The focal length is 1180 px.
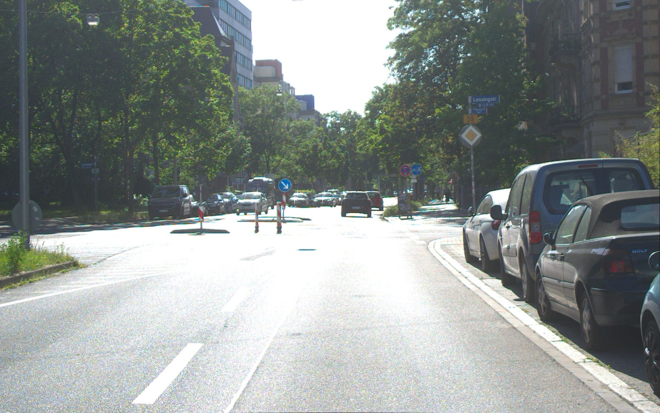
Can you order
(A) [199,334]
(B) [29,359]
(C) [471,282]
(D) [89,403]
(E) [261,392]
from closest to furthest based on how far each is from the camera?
(D) [89,403], (E) [261,392], (B) [29,359], (A) [199,334], (C) [471,282]

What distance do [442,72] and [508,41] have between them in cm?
1271

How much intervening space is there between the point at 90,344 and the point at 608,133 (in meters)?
42.8

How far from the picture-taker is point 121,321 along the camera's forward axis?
43.9ft

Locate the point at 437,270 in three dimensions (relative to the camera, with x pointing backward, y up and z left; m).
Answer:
(-21.59, -1.24, -2.00)

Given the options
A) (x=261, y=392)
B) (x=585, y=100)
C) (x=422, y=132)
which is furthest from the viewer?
(x=422, y=132)

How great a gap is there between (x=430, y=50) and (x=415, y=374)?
203 ft

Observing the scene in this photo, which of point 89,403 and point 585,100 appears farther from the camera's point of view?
point 585,100

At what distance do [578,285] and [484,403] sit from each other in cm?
325

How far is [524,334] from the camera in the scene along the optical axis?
1251 centimetres

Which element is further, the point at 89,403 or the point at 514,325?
the point at 514,325

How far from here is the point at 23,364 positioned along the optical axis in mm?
10223

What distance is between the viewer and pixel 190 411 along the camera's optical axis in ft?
27.2

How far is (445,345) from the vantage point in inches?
457

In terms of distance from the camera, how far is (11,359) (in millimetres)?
10414

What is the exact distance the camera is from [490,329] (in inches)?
502

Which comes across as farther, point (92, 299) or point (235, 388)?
point (92, 299)

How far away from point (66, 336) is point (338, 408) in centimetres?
455

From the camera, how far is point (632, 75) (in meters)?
50.7

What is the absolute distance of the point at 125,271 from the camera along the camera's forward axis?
68.7ft

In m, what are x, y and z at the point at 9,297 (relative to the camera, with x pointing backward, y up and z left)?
(-16.04, -1.29, 4.34)

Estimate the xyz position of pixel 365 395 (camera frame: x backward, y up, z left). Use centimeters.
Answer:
(-881, -143, -28)

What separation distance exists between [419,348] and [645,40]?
136 ft
